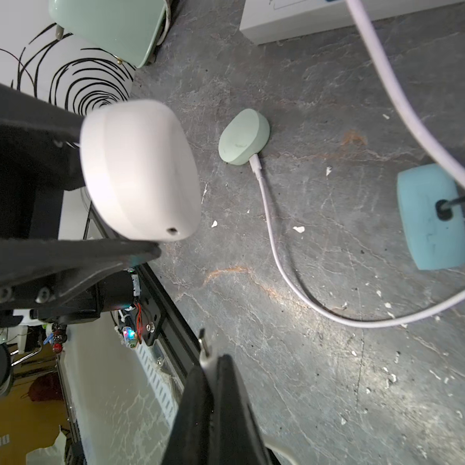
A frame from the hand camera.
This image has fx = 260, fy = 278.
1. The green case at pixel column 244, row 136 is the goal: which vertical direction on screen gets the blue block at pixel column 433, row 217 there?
up
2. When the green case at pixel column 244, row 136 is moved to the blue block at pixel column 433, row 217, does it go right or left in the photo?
right
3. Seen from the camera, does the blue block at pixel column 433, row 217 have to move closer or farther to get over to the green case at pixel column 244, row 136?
farther
